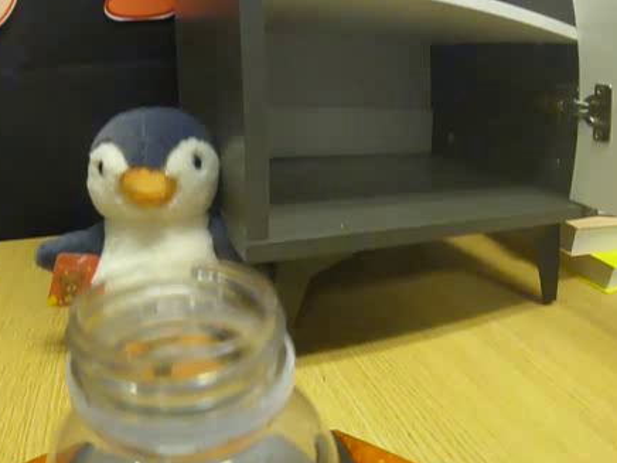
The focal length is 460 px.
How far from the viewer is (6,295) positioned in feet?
1.421

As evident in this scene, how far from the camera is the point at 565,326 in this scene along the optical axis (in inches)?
16.48

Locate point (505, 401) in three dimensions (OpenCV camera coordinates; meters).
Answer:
(0.163, 0.146, 0.313)

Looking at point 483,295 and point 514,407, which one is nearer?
point 514,407

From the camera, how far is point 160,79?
626 millimetres

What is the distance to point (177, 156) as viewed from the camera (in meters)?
0.298

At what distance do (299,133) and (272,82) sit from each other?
0.263ft

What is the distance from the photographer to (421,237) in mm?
332

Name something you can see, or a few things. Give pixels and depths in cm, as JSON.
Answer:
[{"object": "grey cabinet", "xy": [402, 210], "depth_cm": 36.5}, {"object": "plush penguin", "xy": [149, 194], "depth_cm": 29.1}, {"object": "wooden table", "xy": [545, 394], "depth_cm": 31.9}]

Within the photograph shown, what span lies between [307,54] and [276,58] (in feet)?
0.138

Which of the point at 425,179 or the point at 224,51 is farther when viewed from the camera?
the point at 425,179

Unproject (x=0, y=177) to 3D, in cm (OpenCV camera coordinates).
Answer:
(-47.4, -10.2, 58.4)

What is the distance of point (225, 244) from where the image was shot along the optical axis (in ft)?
1.119

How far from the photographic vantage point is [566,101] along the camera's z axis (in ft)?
1.315

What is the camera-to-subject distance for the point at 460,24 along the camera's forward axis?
0.392m

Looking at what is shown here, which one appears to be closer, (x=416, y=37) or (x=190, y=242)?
(x=190, y=242)

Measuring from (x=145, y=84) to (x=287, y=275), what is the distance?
466 mm

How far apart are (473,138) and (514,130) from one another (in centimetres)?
7.9
